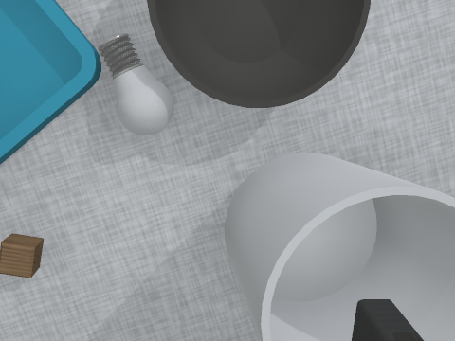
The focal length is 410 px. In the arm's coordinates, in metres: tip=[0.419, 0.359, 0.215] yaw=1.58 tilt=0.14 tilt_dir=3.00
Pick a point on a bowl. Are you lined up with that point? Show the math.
Bowl: pixel (258, 45)
Where the gripper would land: (174, 206)
Gap right in the picture ≈ 0.044 m
Gap up in the picture ≈ 0.088 m
Picture right, in the arm's axes = (cos(yaw), sin(yaw)) = (cos(1.58), sin(1.58)) = (-0.009, 1.000)
Picture up, in the arm's axes = (-sin(yaw), cos(yaw)) = (-1.000, -0.009)
Move = gap right × picture right + gap up × picture up = 0.044 × (-0.009, 1.000) + 0.088 × (-1.000, -0.009) = (-0.088, 0.043) m
Goal = tip + move = (0.419, 0.359) + (-0.088, 0.043) = (0.331, 0.402) m
Distance to move = √((-0.088)² + 0.043²) = 0.098 m
Lined up (within 0.02 m)? 0.098 ≥ 0.02, so no
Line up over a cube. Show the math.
Cube: pixel (20, 255)
Where the gripper would land: (174, 206)
Gap right in the picture ≈ -0.079 m
Gap up in the picture ≈ -0.020 m
Picture right, in the arm's axes = (cos(yaw), sin(yaw)) = (cos(1.58), sin(1.58)) = (-0.009, 1.000)
Picture up, in the arm's axes = (-sin(yaw), cos(yaw)) = (-1.000, -0.009)
Move = gap right × picture right + gap up × picture up = -0.079 × (-0.009, 1.000) + (-0.020) × (-1.000, -0.009) = (0.021, -0.079) m
Goal = tip + move = (0.419, 0.359) + (0.021, -0.079) = (0.440, 0.280) m
Distance to move = √(0.021² + (-0.079)²) = 0.082 m
Lined up already (within 0.02 m)? 0.082 ≥ 0.02, so no
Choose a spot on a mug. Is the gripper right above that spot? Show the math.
Mug: pixel (361, 252)
Where the gripper would land: (174, 206)
Gap right in the picture ≈ 0.109 m
Gap up in the picture ≈ -0.027 m
Picture right, in the arm's axes = (cos(yaw), sin(yaw)) = (cos(1.58), sin(1.58)) = (-0.009, 1.000)
Picture up, in the arm's axes = (-sin(yaw), cos(yaw)) = (-1.000, -0.009)
Move = gap right × picture right + gap up × picture up = 0.109 × (-0.009, 1.000) + (-0.027) × (-1.000, -0.009) = (0.026, 0.109) m
Goal = tip + move = (0.419, 0.359) + (0.026, 0.109) = (0.445, 0.468) m
Distance to move = √(0.026² + 0.109²) = 0.112 m
Lined up (within 0.02 m)? 0.112 ≥ 0.02, so no
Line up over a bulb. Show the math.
Bulb: pixel (136, 89)
Where the gripper would land: (174, 206)
Gap right in the picture ≈ -0.017 m
Gap up in the picture ≈ 0.063 m
Picture right, in the arm's axes = (cos(yaw), sin(yaw)) = (cos(1.58), sin(1.58)) = (-0.009, 1.000)
Picture up, in the arm's axes = (-sin(yaw), cos(yaw)) = (-1.000, -0.009)
Move = gap right × picture right + gap up × picture up = -0.017 × (-0.009, 1.000) + 0.063 × (-1.000, -0.009) = (-0.063, -0.018) m
Goal = tip + move = (0.419, 0.359) + (-0.063, -0.018) = (0.356, 0.341) m
Distance to move = √((-0.063)² + (-0.018)²) = 0.066 m
Lined up already (within 0.02 m)? 0.066 ≥ 0.02, so no
